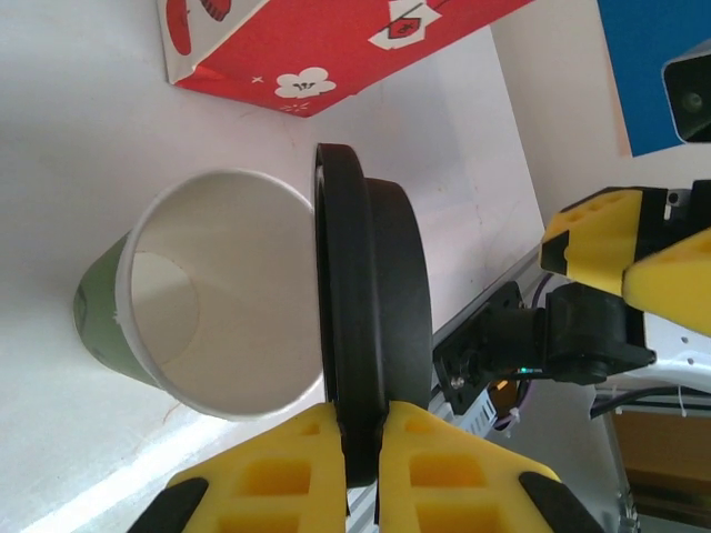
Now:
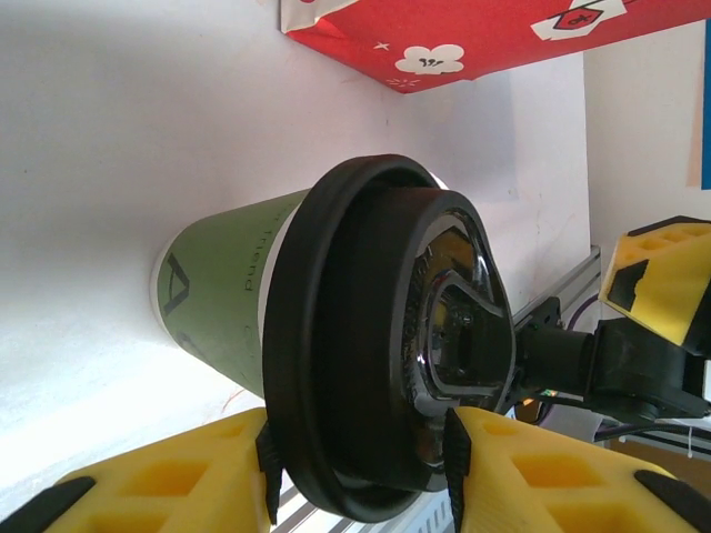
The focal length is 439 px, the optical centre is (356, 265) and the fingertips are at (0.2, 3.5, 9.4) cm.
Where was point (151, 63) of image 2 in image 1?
[47, 128]
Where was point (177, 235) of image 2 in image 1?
[86, 270]
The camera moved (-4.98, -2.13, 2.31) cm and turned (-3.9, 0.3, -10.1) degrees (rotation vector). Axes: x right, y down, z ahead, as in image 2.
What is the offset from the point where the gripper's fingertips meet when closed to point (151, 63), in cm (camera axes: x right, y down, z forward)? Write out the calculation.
Same point in image 1: (47, 128)
Lens distortion: small
Corrected for the turn = (47, 128) rotated by (3.9, -0.3, 10.1) degrees = (67, 39)
Shift in x = 67 − 151 = -84 px
Pixels from centre = 67 − 356 = -289 px
Depth = (focal length × move right − pixels from centre × move ahead) ÷ shift = (439 × (-4.98) − (-289) × 2.31) ÷ (-84) = (-2186.22 − (-667.59)) ÷ (-84) = -1518.63 ÷ (-84) = 18.1 cm
Right of the camera ≈ -8.5 cm
Down from the camera ≈ -8.5 cm
Offset = (right, down, depth) − fingertips = (-8.5, -8.5, 18.1) − (0.2, 3.5, 9.4) = (-8.7, -12.0, 8.7) cm
If I closed now, would that point be between the fingertips? no
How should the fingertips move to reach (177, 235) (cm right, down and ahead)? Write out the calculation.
Same point in image 1: (86, 270)
Lens distortion: small
Corrected for the turn = (86, 270) rotated by (3.9, -0.3, 10.1) degrees = (87, 192)
Shift in x = 87 − 177 = -90 px
Pixels from centre = 87 − 356 = -269 px
Depth = (focal length × move right − pixels from centre × move ahead) ÷ shift = (439 × (-4.98) − (-269) × 2.31) ÷ (-90) = (-2186.22 − (-621.39)) ÷ (-90) = -1564.83 ÷ (-90) = 17.4 cm
Right of the camera = (x − centre x) × depth ÷ focal length = (177 − 356) × 17.4 ÷ 439 = -7.1 cm
Down from the camera = (y − centre y) × depth ÷ focal length = (235 − 265) × 17.4 ÷ 439 = -1.2 cm
Offset = (right, down, depth) − fingertips = (-7.1, -1.2, 17.4) − (0.2, 3.5, 9.4) = (-7.3, -4.7, 8.0) cm
If I closed now, would that point be between the fingertips? no
